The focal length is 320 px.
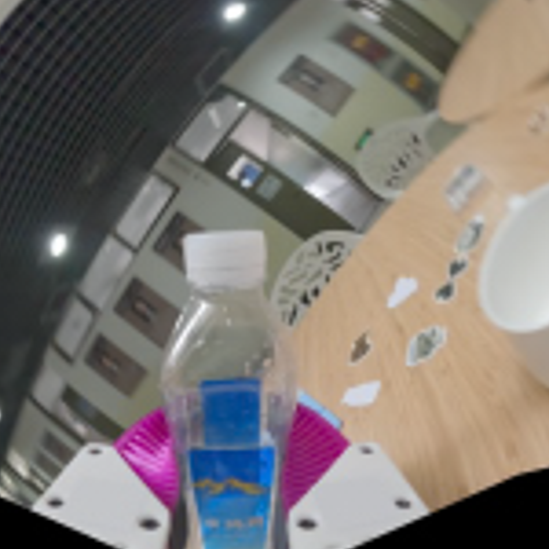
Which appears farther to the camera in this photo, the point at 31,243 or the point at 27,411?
the point at 27,411

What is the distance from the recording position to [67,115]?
5.605 ft

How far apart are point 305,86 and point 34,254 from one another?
3937 mm

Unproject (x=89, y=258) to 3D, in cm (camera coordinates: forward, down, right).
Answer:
(363.6, -22.0, -236.0)

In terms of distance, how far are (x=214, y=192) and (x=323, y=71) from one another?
240.5cm

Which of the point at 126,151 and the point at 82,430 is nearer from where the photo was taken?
the point at 126,151

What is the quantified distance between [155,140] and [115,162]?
71.3cm

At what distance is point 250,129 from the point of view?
13.018 feet

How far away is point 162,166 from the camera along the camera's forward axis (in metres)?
3.838

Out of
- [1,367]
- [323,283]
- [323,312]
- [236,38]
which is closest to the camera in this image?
[323,312]

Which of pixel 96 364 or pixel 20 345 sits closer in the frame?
pixel 20 345

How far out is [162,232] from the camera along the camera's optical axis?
392.8 cm

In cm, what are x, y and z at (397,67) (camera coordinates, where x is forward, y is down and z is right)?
(399.3, -322.9, 205.5)

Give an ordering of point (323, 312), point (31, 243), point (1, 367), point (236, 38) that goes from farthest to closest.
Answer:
1. point (236, 38)
2. point (1, 367)
3. point (31, 243)
4. point (323, 312)

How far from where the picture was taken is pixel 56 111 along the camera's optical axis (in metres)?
1.583

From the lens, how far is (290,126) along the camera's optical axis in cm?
395.0

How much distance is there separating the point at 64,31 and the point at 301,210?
341.2 cm

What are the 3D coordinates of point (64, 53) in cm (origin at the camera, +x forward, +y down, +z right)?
(126.8, -138.9, -123.1)

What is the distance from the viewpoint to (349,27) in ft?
12.574

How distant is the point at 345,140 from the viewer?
4.048m

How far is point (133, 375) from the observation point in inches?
159.53

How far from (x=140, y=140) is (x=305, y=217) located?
223.5 cm

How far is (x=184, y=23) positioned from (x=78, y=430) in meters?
5.649
